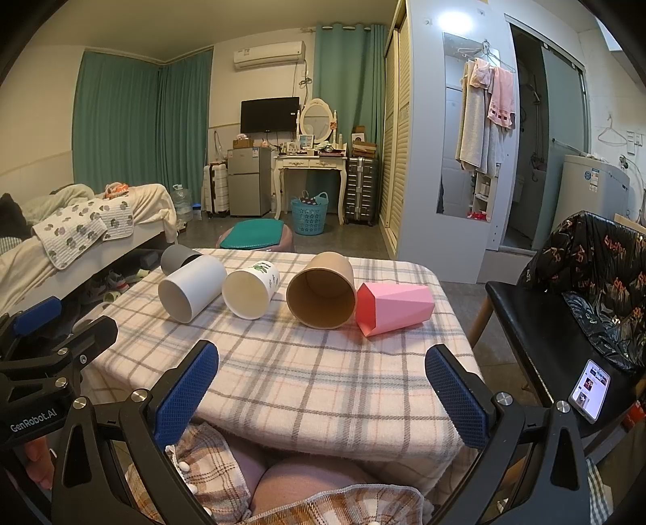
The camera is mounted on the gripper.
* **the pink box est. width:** 5.7cm
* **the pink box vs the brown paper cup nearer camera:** the pink box
